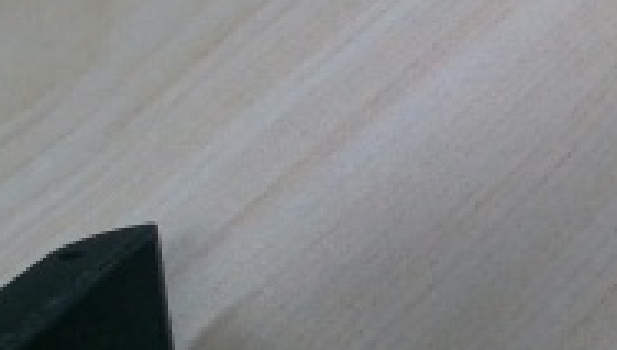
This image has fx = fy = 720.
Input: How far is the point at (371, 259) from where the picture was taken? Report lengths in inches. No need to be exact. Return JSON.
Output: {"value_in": 4}
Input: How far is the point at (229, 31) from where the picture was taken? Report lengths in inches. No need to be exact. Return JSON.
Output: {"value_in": 5}
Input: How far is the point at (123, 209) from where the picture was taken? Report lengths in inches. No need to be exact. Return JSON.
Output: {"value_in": 5}
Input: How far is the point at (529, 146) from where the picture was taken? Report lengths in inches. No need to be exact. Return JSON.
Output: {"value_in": 4}
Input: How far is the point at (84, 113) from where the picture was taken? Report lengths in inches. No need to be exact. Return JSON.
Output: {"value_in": 5}
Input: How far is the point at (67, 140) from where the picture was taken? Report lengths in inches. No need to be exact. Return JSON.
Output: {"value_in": 5}
